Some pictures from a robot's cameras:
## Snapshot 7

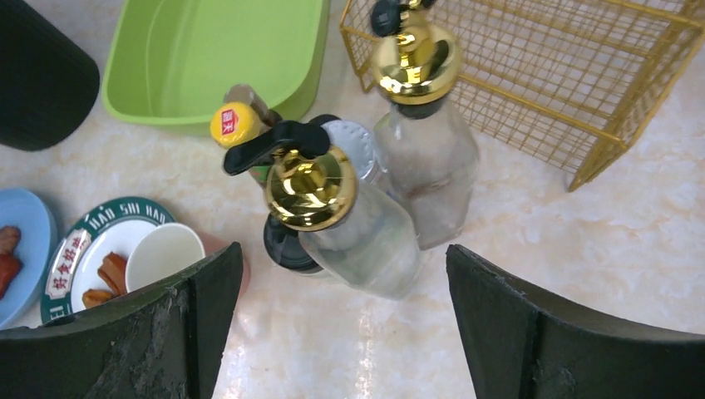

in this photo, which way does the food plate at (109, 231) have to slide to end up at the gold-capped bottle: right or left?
Right.
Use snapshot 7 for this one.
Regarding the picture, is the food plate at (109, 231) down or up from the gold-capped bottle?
Down.
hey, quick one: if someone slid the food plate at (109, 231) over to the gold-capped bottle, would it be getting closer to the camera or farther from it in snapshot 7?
Closer.
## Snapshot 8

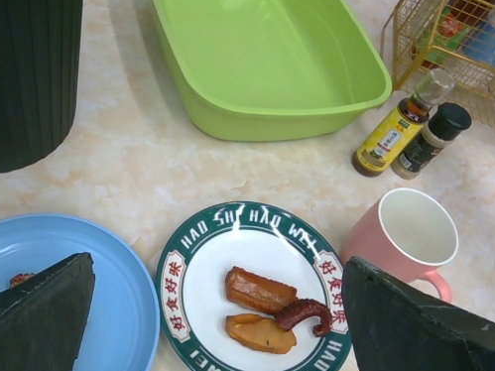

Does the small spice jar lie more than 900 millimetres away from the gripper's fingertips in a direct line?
No.
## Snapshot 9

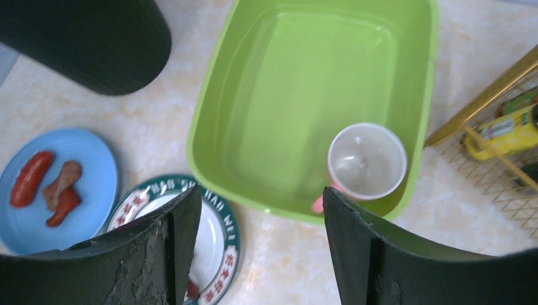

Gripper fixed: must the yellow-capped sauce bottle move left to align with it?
Yes.
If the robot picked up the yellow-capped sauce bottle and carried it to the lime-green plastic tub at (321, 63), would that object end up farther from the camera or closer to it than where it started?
Farther.
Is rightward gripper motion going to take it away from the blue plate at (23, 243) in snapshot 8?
Yes.
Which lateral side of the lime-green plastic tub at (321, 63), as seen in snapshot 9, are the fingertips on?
Left.
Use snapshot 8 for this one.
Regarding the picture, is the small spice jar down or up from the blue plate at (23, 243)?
Up.
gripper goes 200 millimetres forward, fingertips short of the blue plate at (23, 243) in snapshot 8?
No.
